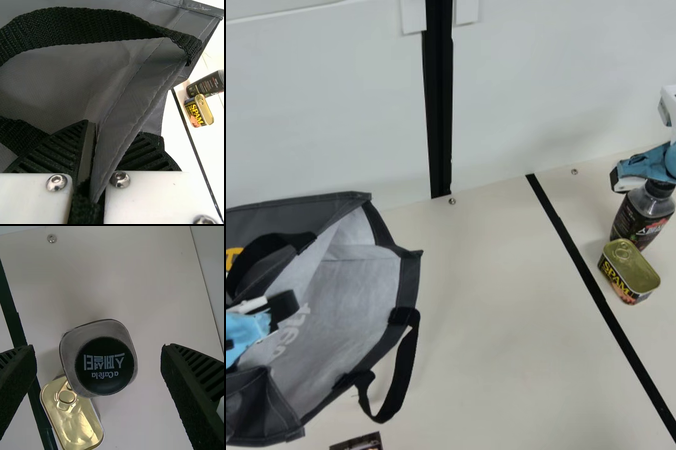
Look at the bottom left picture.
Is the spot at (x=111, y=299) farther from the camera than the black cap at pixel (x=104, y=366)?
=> yes
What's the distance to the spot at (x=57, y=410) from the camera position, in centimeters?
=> 23.0
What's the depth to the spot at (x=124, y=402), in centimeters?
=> 28.8
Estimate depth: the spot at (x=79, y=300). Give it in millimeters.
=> 280
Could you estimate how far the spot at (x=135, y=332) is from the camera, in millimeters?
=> 291
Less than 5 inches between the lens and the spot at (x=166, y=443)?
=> no
